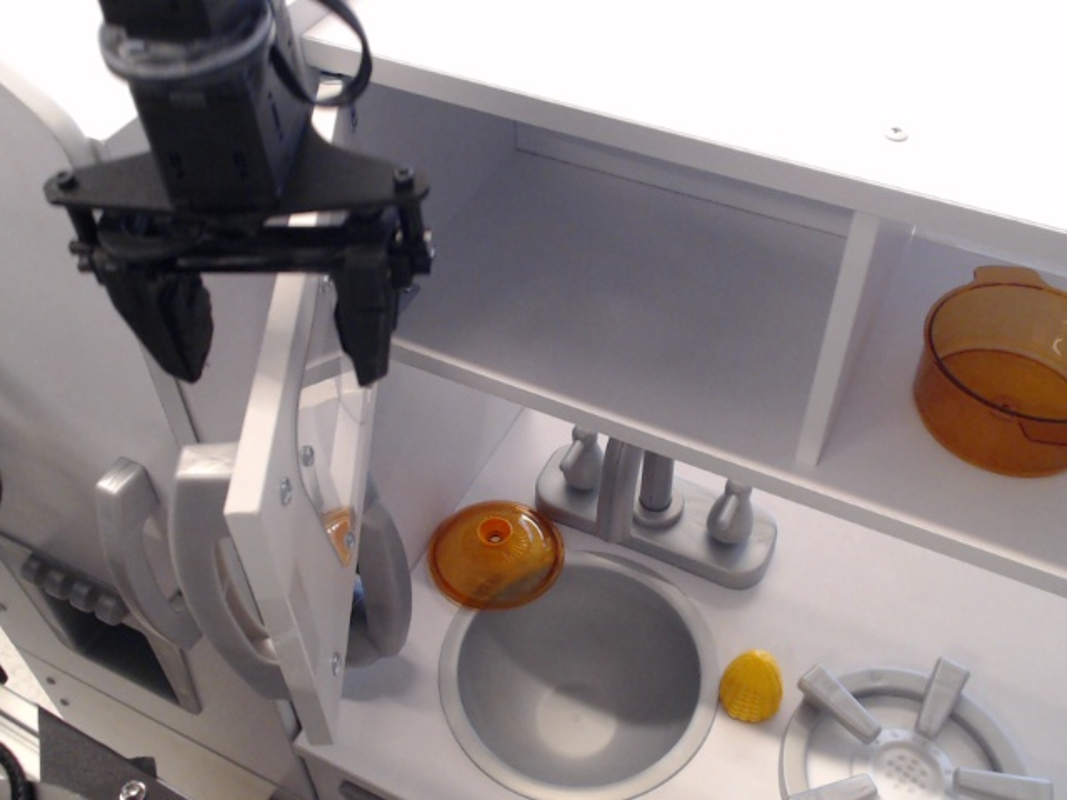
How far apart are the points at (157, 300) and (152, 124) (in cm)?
5.7
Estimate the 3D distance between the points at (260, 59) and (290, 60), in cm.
4.0
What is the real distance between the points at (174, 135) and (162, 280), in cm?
5.4
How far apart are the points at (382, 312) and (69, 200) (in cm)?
8.7
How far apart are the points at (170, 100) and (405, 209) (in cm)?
6.4
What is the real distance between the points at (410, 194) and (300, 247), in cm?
3.7
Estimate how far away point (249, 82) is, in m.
0.237
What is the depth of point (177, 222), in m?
0.293
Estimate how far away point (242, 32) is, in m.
0.233
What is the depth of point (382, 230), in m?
0.273
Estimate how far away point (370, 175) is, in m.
0.270
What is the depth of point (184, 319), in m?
0.302
